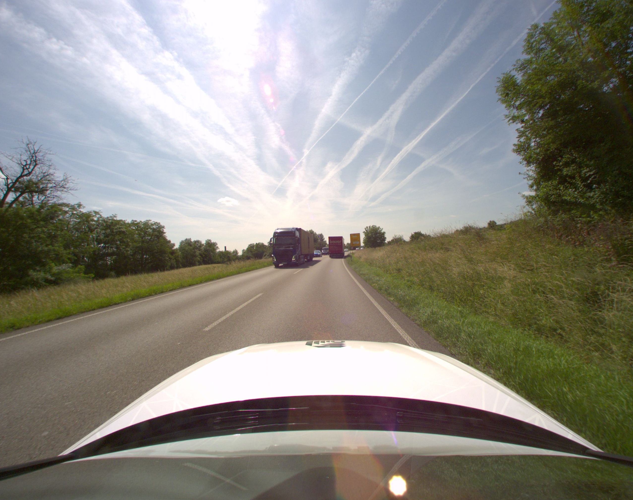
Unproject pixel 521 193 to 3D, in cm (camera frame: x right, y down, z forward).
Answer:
(866, -237, 994)

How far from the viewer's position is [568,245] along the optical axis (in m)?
6.09

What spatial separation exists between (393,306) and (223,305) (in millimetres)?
4707

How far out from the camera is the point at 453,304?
6.60 metres

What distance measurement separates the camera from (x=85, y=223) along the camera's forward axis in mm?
47420

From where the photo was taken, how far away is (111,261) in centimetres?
5929

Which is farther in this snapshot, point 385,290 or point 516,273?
point 385,290

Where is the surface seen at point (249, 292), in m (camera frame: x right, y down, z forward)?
(-2.53, 1.56, 9.17)

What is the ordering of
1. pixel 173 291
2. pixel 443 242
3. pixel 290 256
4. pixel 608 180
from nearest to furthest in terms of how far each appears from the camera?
pixel 608 180 → pixel 173 291 → pixel 443 242 → pixel 290 256

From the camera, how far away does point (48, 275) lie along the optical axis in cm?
2912

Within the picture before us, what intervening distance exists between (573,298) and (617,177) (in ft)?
14.3

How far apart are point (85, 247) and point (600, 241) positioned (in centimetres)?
6681

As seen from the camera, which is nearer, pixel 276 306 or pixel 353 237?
pixel 276 306

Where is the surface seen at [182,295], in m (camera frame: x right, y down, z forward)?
(-4.97, 1.66, 9.15)

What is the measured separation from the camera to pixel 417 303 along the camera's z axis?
6186 mm

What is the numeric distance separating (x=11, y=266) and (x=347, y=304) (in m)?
33.6

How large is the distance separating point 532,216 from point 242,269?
18167 millimetres

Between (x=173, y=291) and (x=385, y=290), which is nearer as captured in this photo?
(x=385, y=290)

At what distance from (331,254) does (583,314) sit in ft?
130

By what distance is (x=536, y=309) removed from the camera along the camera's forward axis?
15.0 ft

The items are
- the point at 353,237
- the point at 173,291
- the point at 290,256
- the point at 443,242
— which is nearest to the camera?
the point at 173,291

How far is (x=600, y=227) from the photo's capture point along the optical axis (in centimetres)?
514

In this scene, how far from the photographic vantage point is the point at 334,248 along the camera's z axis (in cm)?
4319
